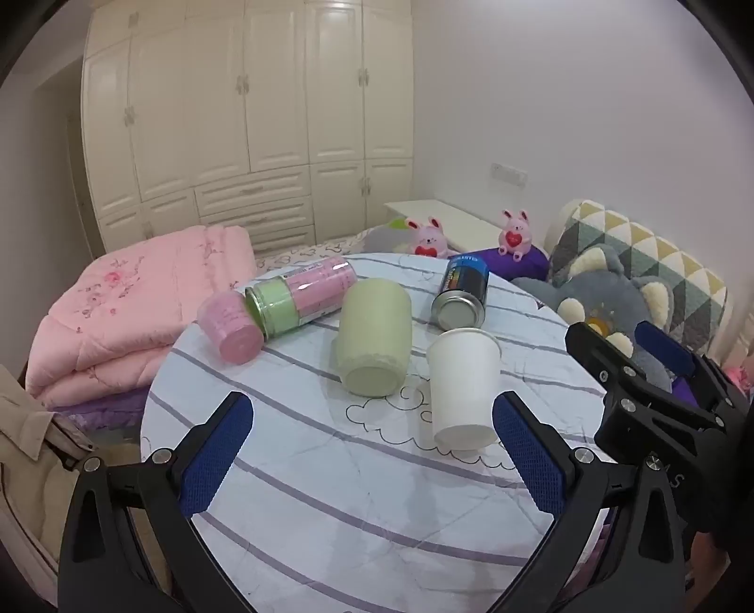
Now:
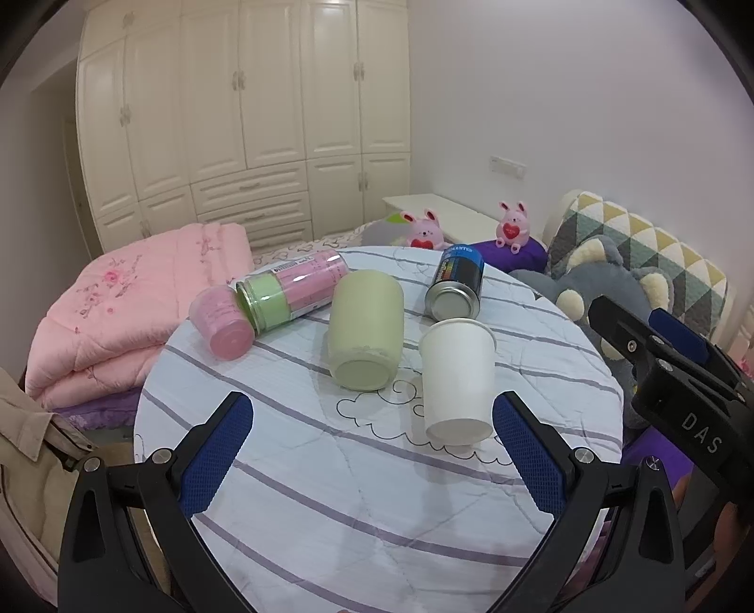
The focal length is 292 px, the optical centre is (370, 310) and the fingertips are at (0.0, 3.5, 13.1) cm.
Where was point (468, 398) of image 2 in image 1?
[474, 405]
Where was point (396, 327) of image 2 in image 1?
[404, 335]
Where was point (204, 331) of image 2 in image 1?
[213, 336]
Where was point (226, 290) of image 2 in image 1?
[235, 295]
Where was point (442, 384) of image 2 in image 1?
[449, 391]
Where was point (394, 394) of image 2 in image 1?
[402, 400]
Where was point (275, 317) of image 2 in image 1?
[284, 323]
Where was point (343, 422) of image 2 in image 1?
[352, 427]
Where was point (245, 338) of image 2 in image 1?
[254, 344]
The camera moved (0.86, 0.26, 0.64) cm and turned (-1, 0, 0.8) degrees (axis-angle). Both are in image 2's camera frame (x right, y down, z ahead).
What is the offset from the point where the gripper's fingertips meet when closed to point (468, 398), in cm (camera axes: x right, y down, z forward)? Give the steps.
Match in image 1: (474, 405)
Lens distortion: small
Corrected for the turn = (474, 405) rotated by (1, 0, -0.8) degrees = (475, 398)
Disparity in x = 475 - 468 = 7 px, too small to triangulate
Depth ≈ 19.0 cm
Right of the camera ≈ 6.8 cm
Down from the camera ≈ 6.2 cm
Offset = (right, down, depth) - fingertips = (6.8, 6.2, 19.0) - (0.0, 3.5, 13.1) = (6.8, 2.7, 5.9) cm
Would closing now pinch that exact spot? no
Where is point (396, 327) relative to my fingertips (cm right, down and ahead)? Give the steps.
Match in image 1: (404, 335)
Lens distortion: small
Corrected for the turn = (404, 335) rotated by (1, 0, -0.8) degrees = (404, 329)
Disparity in x = 404 - 396 = 8 px, too small to triangulate
Depth ≈ 26.5 cm
Right of the camera = (x - centre x) × depth / focal length = (396 - 370) × 26.5 / 292 = 2.4 cm
Down from the camera = (y - centre y) × depth / focal length = (327 - 310) × 26.5 / 292 = 1.5 cm
Offset = (right, down, depth) - fingertips = (2.4, 1.5, 26.5) - (0.0, 3.5, 13.1) = (2.4, -2.0, 13.4) cm
Would closing now pinch that exact spot? no
